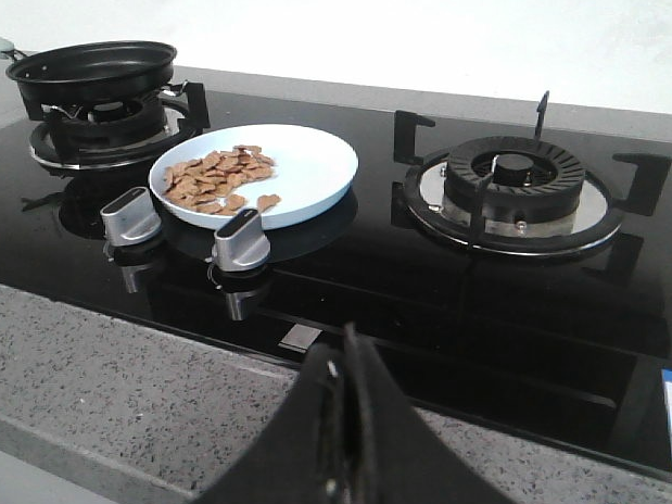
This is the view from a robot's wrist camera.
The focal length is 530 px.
the pale-blue plate seen at column 308, row 168 to the spot at pixel column 440, row 63 straight line:
299 mm
the black frying pan seen at column 93, row 68 to the spot at pixel column 225, row 382 straight line:
464 mm
the spot at pixel column 451, row 353 to the spot at pixel column 552, row 118 straight line:
419 mm
the spot at pixel column 289, row 130 to the spot at pixel column 441, row 281 straight line:
257 mm
